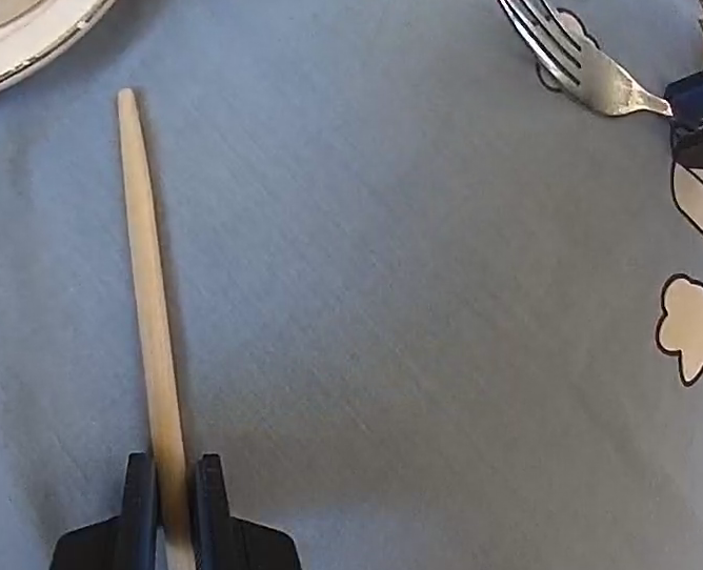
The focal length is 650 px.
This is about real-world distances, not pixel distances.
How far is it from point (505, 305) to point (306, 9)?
0.272ft

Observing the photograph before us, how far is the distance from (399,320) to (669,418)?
0.083 meters

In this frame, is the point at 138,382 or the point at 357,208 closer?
the point at 138,382

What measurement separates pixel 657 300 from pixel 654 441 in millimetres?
36

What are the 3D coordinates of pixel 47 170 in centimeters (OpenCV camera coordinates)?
(-6.1, -2.4, 12.1)

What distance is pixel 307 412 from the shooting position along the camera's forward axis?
0.128 metres

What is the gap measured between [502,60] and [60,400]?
0.135 meters

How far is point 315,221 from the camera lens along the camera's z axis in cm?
13.6

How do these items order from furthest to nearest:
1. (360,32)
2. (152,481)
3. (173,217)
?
1. (360,32)
2. (173,217)
3. (152,481)

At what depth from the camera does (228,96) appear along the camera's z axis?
136 mm

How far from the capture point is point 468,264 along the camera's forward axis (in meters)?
0.145

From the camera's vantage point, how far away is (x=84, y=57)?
128 mm

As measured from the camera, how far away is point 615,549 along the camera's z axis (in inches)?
5.66

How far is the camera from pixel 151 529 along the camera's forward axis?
0.091 m

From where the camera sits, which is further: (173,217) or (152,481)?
(173,217)

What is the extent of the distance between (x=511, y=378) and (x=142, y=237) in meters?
0.086

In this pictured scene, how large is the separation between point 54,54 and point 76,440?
7.6 centimetres

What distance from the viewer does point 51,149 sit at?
12.2 cm

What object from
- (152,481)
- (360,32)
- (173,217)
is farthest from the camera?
(360,32)

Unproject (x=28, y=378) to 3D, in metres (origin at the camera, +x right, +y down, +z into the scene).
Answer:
(-0.061, 0.018, 0.112)

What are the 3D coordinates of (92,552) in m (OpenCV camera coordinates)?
(-0.037, 0.040, 0.084)

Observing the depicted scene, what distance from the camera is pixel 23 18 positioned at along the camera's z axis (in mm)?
107
